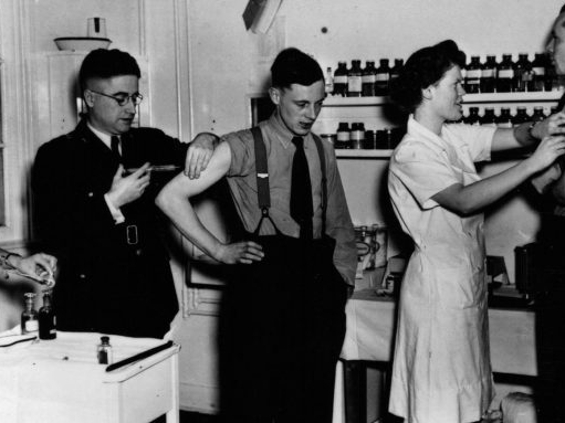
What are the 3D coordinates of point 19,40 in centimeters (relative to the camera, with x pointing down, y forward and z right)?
(-97, 448, -148)

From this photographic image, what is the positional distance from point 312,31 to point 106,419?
3013 mm

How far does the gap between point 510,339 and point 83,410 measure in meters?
2.10

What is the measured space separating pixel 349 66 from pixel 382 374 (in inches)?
73.4

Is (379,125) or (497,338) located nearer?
(497,338)

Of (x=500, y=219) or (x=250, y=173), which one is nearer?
(x=250, y=173)

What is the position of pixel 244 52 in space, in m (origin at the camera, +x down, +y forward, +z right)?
(-1.03, 5.10, -0.24)

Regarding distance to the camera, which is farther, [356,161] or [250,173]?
[356,161]

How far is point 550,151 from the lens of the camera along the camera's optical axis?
2.87 m

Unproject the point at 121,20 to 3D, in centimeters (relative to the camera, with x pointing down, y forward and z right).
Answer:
(-125, 518, -106)

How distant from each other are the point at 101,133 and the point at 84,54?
43.8 inches

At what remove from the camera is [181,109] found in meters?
5.28

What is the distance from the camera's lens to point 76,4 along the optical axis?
482 cm

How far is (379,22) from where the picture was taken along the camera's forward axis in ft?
15.5

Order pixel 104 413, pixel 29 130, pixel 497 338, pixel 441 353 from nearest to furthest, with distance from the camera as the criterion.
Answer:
pixel 104 413
pixel 441 353
pixel 497 338
pixel 29 130

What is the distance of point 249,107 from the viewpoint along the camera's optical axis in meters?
5.07

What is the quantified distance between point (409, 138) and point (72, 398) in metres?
1.64

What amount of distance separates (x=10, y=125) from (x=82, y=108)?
0.43 m

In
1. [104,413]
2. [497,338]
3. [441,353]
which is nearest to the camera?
[104,413]

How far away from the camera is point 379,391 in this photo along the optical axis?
4.49 metres

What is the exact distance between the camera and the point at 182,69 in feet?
17.2

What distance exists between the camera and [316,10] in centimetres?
490

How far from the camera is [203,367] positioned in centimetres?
529
